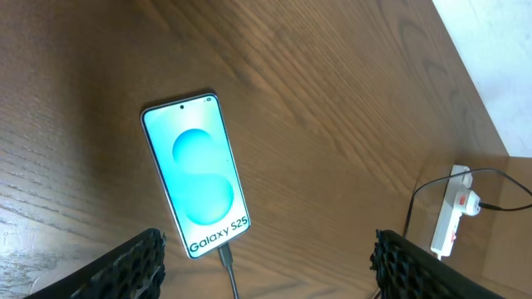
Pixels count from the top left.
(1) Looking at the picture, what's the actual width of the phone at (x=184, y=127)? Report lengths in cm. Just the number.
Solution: 6.7
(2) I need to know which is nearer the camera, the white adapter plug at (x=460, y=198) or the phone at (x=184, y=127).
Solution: phone
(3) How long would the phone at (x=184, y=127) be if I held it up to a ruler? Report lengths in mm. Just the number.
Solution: 144
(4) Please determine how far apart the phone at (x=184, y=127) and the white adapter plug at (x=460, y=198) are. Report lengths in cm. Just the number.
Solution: 60.2
